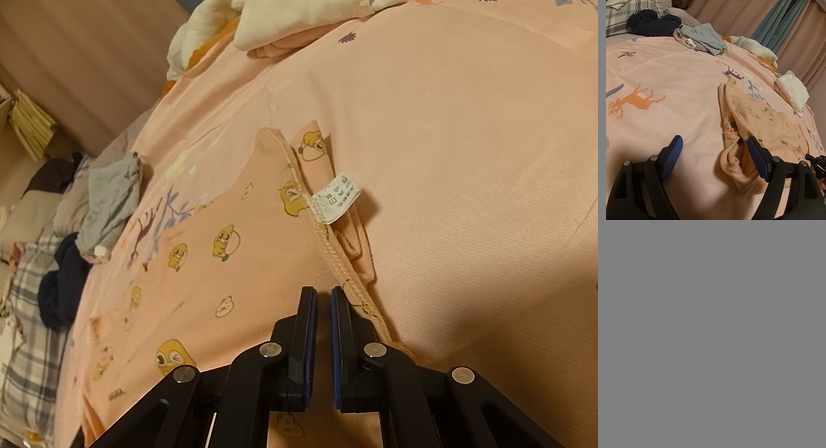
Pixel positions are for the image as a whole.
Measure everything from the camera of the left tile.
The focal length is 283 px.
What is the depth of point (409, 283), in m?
0.103
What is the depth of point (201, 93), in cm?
48.6
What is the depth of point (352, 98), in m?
0.205
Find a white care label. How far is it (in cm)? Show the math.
Pixel: (336, 199)
Edge pixels: (317, 214), (356, 182)
Apparent size = √((356 - 317)² + (214 - 182)²) = 50 px
Actual size ≈ 2.4 cm
Depth = focal length · actual size / apparent size = 283 · 2.4 / 50 = 13.6 cm
